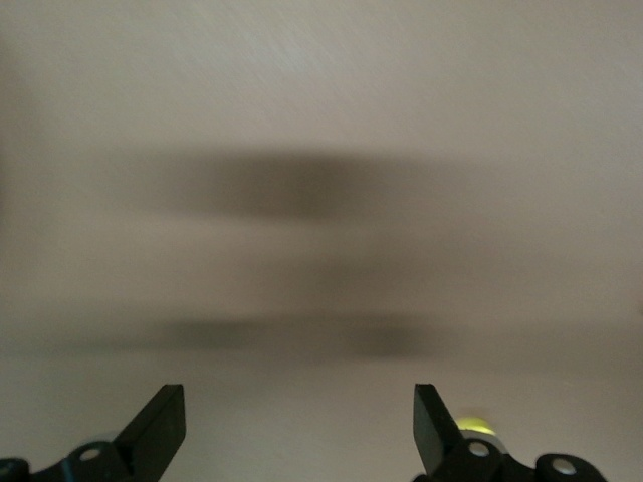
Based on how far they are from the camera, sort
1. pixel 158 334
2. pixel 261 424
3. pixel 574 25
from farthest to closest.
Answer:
pixel 261 424 → pixel 158 334 → pixel 574 25

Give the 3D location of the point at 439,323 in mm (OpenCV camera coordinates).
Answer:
(65, 44, 220)

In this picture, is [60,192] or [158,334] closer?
[60,192]

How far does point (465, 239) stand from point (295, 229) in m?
0.089

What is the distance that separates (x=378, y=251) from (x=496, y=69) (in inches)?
4.02

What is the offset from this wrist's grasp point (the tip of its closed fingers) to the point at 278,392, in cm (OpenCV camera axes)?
(-1.6, 2.3, 6.2)

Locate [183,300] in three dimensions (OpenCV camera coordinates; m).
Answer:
(-0.074, 0.029, 0.204)

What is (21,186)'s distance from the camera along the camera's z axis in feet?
0.590

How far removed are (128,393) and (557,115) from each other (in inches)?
10.61

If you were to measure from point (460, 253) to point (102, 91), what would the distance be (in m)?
0.188

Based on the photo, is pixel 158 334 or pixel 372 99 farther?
pixel 158 334

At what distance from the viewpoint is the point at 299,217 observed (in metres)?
0.195

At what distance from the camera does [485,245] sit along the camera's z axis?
8.13 inches

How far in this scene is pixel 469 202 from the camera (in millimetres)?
198

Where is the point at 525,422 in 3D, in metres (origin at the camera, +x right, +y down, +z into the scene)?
(0.129, 0.113, 0.247)

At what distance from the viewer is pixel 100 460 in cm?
10.0

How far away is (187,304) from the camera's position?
205 mm

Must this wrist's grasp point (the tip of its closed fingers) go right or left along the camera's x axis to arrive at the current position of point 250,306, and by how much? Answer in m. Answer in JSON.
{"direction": "left", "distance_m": 0.029}

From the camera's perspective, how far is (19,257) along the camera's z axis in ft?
0.624

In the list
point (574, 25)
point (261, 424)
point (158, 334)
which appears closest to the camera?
point (574, 25)

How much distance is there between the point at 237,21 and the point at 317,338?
0.160 metres

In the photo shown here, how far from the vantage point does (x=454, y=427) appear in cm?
11.8

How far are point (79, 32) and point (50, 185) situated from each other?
0.069 metres

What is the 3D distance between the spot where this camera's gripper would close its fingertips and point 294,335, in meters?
0.053

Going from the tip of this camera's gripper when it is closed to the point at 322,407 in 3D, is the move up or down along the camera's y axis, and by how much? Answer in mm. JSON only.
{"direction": "down", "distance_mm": 34}

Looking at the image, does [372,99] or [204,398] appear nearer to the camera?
[372,99]

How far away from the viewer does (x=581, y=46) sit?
178 mm
